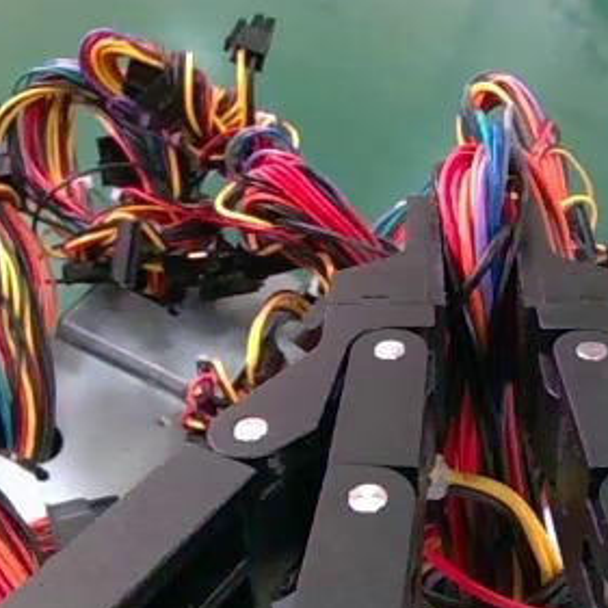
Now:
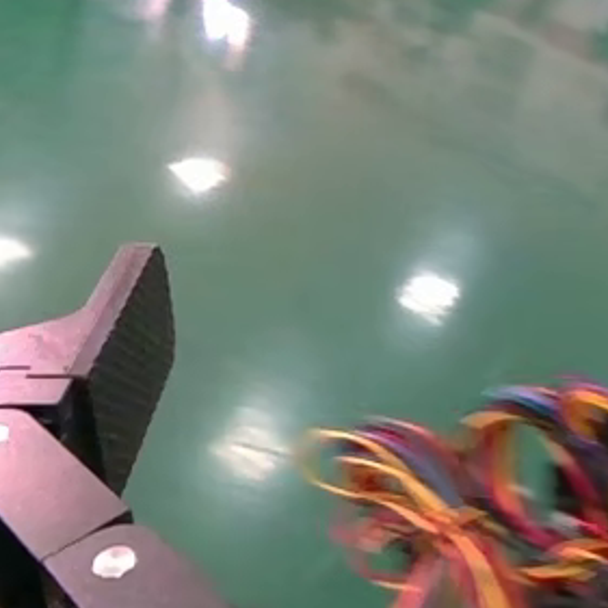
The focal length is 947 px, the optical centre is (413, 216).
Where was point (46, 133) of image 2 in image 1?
out of view
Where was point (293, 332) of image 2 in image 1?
out of view
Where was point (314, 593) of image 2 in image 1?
hidden
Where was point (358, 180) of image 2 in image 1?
out of view
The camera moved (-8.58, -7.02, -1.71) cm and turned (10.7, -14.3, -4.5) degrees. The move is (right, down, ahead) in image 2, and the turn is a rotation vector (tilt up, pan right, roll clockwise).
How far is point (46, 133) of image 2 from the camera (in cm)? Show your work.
In image 1: out of view, so can't triangulate
Depth by eye ≈ 235.7 cm
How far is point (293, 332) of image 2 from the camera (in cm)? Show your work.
In image 1: out of view, so can't triangulate
Depth by eye ≈ 192.1 cm
